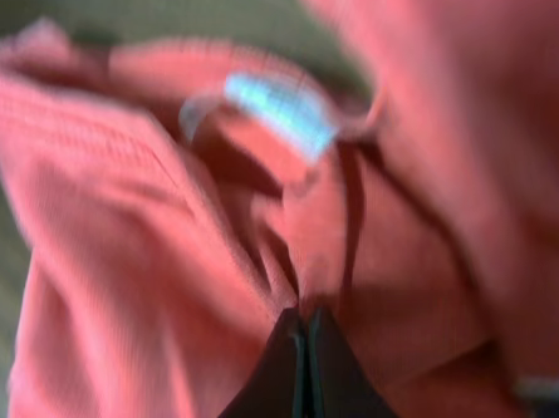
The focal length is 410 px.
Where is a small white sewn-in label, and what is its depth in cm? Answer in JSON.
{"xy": [279, 103], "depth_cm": 13.1}
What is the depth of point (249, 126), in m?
0.135
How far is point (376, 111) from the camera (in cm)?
12.6
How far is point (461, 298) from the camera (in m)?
0.111
